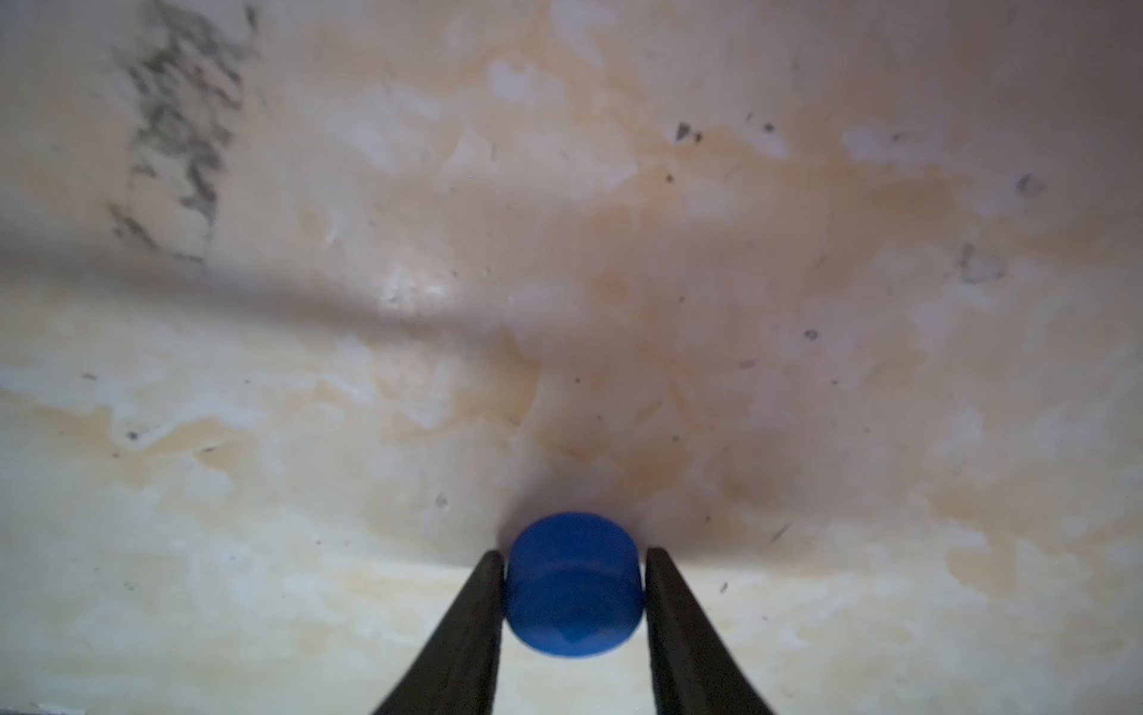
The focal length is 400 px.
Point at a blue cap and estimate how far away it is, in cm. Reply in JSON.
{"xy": [573, 602], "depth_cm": 8.6}
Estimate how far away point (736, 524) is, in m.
0.098
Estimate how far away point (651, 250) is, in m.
0.070
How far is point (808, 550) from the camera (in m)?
0.102
